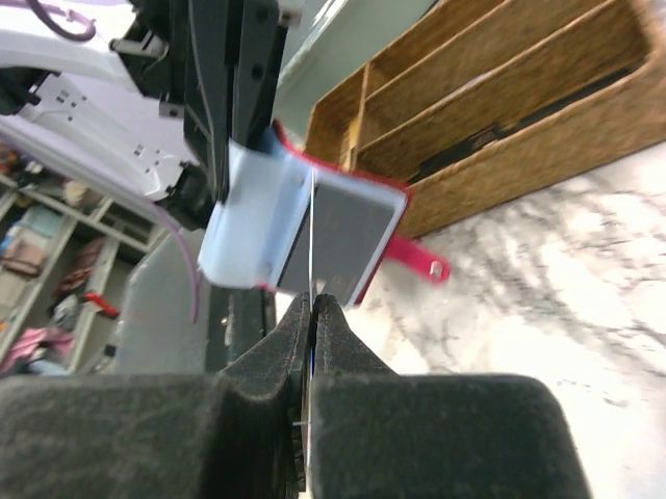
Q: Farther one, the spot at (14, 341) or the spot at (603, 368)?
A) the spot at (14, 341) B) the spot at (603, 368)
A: A
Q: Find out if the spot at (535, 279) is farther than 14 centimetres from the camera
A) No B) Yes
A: B
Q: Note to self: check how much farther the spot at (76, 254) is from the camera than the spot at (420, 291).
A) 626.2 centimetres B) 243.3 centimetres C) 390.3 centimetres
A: B
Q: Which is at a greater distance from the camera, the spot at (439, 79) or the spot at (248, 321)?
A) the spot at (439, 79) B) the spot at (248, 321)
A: B
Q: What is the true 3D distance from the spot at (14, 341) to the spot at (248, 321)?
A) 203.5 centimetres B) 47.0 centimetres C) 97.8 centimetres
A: A
